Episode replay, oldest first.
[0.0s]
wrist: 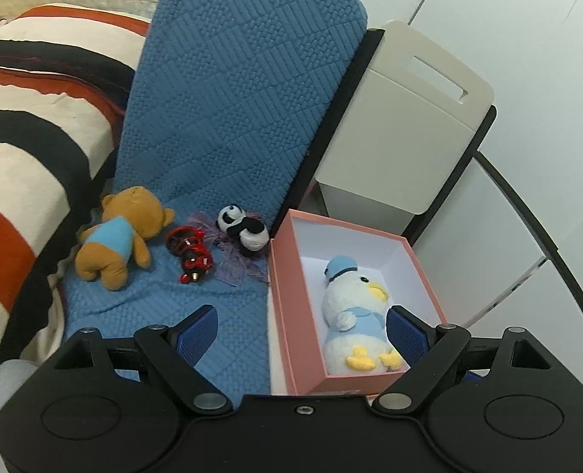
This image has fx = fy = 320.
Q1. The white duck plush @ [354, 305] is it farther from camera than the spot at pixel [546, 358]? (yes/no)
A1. Yes.

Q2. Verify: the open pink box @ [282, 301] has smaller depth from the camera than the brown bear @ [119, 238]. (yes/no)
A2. No.

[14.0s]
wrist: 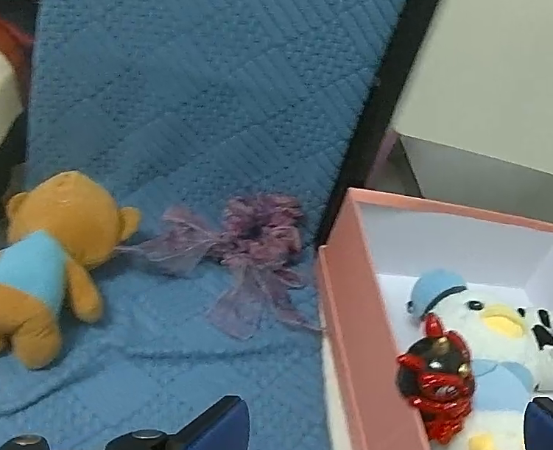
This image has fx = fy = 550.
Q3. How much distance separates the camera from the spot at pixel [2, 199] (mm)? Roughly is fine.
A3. 558mm.

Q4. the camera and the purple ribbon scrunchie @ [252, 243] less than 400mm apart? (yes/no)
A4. No.

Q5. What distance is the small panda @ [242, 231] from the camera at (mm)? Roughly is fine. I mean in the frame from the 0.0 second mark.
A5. 578mm.

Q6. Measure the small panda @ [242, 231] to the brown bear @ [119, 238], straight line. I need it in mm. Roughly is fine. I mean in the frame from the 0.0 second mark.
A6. 223mm.

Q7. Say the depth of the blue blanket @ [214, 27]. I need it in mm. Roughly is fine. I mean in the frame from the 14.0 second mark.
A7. 471mm.

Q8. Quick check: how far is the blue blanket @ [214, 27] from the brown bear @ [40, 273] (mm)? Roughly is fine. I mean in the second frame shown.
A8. 263mm.

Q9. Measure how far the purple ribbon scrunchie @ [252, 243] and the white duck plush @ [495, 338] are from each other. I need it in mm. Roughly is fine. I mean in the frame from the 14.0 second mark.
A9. 265mm.

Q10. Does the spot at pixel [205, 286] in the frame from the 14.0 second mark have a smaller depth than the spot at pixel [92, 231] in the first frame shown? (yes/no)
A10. No.

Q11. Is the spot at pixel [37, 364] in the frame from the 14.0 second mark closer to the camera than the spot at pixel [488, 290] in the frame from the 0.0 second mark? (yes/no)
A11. Yes.

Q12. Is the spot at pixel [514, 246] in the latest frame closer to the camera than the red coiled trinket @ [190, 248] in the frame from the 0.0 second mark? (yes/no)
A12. No.

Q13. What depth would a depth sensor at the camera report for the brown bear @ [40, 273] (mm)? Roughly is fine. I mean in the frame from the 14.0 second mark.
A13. 463mm.

